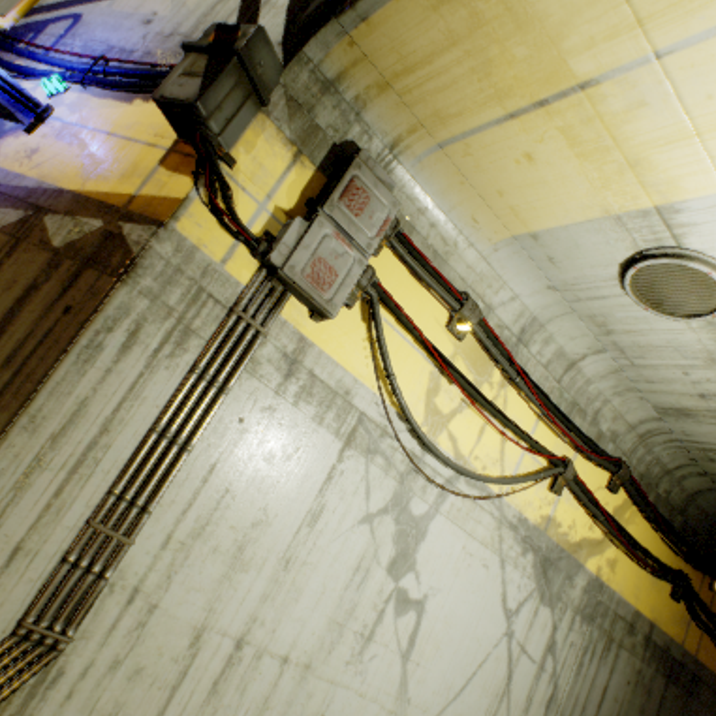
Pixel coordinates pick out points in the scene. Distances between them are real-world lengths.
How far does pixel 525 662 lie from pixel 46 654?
4.48m

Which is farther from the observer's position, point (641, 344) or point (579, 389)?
point (579, 389)

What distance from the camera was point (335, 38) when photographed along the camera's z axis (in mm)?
4298

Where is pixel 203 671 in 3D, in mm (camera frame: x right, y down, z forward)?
(-1045, 2135, 4061)

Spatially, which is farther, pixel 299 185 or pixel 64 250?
pixel 299 185

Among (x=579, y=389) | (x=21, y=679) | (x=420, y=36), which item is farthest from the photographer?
(x=579, y=389)

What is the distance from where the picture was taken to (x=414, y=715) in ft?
16.8

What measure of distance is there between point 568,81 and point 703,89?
756 millimetres

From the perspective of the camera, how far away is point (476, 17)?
3651 mm

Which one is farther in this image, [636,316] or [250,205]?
[636,316]

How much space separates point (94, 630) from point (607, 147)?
4.47 m

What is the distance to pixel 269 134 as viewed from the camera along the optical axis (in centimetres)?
435

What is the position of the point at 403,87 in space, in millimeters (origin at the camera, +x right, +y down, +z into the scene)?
(331, -1963, 4408)

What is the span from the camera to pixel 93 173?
14.3ft

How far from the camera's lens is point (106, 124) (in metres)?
4.58

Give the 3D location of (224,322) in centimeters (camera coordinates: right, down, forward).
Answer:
(-91, -24, 412)

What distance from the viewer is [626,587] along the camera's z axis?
699cm

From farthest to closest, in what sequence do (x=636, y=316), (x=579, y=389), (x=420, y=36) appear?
1. (x=579, y=389)
2. (x=636, y=316)
3. (x=420, y=36)

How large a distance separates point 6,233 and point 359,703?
444 centimetres

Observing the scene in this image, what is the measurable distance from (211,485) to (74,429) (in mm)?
956

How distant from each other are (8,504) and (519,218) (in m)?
4.17

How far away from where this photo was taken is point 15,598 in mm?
3435

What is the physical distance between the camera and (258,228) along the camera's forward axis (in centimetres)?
430
